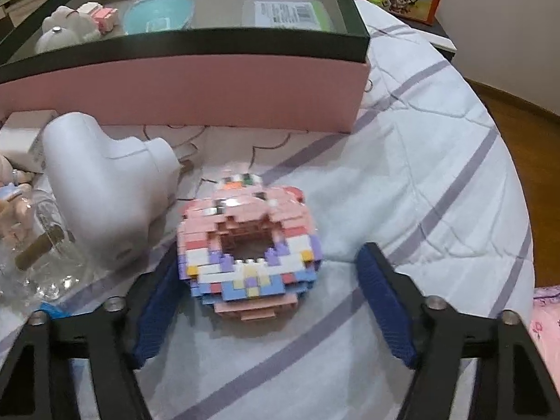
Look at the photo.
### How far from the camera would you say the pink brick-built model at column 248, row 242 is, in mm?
roughly 111 mm

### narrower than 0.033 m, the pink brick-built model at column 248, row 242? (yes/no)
no

